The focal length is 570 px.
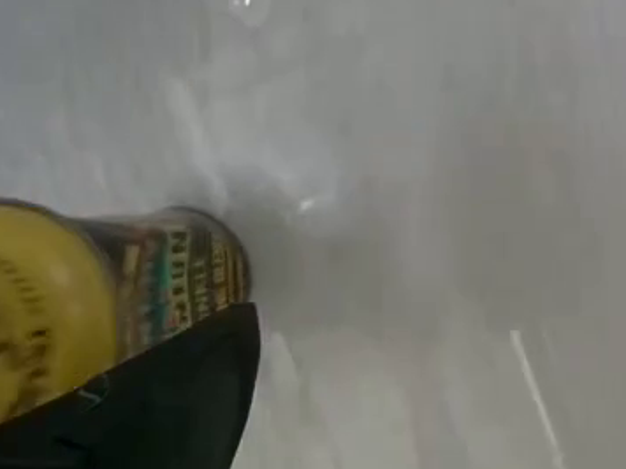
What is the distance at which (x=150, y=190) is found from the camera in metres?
0.215

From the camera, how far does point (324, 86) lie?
0.672 ft

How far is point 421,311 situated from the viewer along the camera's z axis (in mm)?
203

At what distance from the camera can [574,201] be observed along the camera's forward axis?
0.193 m

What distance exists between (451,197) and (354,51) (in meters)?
0.062

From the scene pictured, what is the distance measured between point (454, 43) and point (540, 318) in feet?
0.340

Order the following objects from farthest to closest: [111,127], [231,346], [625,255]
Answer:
[111,127] > [625,255] > [231,346]

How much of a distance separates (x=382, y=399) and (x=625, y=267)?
3.94 inches

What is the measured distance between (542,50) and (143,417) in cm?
18.2

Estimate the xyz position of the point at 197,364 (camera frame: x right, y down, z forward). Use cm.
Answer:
(-1.5, 1.8, 8.2)

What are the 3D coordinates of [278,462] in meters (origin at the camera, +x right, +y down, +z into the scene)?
(-0.012, 0.083, 0.212)

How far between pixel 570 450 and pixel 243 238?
0.142m

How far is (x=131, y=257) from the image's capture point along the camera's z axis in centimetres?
12.7

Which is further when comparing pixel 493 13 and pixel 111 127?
pixel 111 127

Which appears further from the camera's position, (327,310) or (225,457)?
(327,310)

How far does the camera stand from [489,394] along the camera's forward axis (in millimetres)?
200

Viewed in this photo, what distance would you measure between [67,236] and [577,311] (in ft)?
0.538

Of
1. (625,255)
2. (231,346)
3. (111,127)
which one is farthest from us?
(111,127)

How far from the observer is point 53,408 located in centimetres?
7.0

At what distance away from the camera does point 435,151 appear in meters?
0.200

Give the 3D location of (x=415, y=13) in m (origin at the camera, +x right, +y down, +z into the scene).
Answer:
(0.037, -0.078, 0.199)

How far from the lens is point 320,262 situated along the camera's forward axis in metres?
0.207
